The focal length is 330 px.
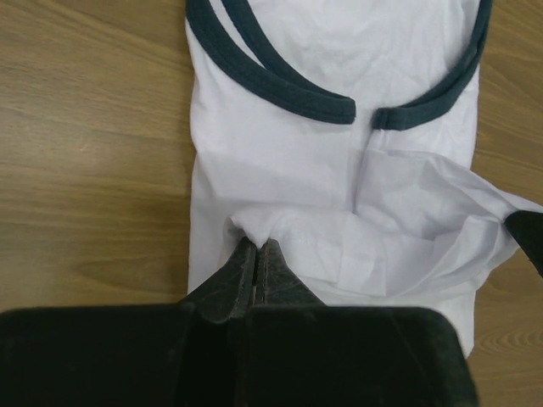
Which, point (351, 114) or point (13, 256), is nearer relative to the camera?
point (13, 256)

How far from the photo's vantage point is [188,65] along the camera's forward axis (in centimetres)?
19.9

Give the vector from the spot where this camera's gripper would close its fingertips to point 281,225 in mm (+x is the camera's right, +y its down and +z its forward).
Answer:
(9, -9, 3)

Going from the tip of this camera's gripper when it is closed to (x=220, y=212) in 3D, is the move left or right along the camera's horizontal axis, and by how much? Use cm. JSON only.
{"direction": "left", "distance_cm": 2.7}

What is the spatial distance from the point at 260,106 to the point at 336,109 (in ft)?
0.174

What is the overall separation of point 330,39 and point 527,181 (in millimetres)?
280

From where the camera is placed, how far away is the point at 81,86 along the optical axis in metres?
0.177

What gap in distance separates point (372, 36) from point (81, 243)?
9.56 inches

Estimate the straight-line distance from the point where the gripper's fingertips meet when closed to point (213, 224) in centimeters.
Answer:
6.5

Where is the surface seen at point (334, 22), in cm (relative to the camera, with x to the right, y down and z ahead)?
(4.3, -13.1, 23.2)

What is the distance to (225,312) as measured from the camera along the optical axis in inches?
2.72

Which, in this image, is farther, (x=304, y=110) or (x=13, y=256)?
(x=304, y=110)

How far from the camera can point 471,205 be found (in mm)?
207

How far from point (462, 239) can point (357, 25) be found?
16.7 centimetres

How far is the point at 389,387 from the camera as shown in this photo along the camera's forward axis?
0.029 meters

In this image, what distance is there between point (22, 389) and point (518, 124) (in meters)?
0.426

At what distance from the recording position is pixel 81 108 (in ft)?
0.583

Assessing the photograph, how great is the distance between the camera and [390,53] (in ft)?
0.840

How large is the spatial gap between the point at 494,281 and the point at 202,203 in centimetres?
32.3

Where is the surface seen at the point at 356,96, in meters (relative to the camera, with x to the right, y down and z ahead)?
(0.062, -0.083, 0.246)

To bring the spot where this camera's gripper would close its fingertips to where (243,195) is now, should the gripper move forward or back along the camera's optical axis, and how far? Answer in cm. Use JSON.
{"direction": "forward", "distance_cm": 6.1}

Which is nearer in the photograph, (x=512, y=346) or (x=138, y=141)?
(x=138, y=141)

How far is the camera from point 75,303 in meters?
0.186

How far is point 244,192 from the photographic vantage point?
0.211 meters

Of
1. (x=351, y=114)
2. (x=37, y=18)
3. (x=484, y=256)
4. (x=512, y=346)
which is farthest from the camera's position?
(x=512, y=346)

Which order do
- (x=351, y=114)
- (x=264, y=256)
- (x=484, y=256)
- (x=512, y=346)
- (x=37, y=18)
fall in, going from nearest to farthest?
(x=264, y=256)
(x=37, y=18)
(x=484, y=256)
(x=351, y=114)
(x=512, y=346)

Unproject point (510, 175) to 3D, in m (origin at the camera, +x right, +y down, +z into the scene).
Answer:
(0.246, -0.035, 0.342)
